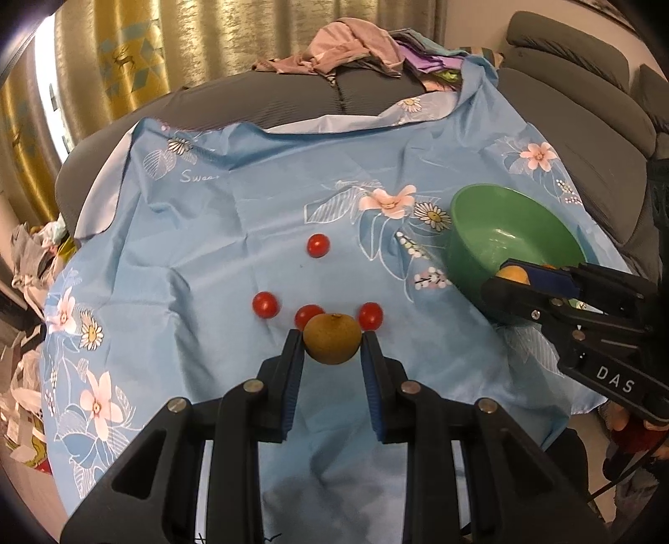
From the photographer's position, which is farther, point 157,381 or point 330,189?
point 330,189

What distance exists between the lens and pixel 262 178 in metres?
0.45

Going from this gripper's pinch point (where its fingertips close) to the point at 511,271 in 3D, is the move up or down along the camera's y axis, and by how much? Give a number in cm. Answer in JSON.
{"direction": "up", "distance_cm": 3.6}

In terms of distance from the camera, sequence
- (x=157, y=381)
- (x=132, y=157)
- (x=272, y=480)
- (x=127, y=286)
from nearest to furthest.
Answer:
(x=272, y=480) < (x=157, y=381) < (x=127, y=286) < (x=132, y=157)

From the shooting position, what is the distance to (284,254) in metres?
0.33

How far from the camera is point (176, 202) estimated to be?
1.312 feet

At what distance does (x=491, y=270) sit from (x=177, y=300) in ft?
1.07

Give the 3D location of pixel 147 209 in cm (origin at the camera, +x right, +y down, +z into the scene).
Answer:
(-36.1, -12.4, 38.5)

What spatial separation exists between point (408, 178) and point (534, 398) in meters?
0.38

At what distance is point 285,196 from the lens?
1.307 feet

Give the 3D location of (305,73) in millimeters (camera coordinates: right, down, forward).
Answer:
(-73, -494, 487)

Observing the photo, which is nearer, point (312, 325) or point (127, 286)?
point (312, 325)

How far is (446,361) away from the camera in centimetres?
21.2

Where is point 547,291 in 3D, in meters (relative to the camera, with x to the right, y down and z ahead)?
(0.109, 0.009, 0.098)

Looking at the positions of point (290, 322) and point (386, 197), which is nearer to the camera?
point (290, 322)

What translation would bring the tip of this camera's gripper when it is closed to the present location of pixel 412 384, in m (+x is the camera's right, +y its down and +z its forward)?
(0.026, 0.002, -0.053)

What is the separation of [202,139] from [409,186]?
1.301ft

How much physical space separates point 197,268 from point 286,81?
0.49 m

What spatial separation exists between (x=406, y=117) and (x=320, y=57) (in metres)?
0.27

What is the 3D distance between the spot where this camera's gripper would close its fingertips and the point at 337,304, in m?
0.15

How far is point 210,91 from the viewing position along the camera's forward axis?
0.42 meters

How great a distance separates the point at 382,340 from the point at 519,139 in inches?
28.86

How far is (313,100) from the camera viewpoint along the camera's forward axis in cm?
51.4

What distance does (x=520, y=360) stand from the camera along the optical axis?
0.700ft

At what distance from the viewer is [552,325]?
0.279 feet

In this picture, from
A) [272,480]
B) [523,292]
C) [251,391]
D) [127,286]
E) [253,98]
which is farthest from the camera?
[253,98]

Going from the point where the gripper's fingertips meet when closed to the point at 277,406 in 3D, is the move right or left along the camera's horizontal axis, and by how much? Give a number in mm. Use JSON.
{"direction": "left", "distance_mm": 18}
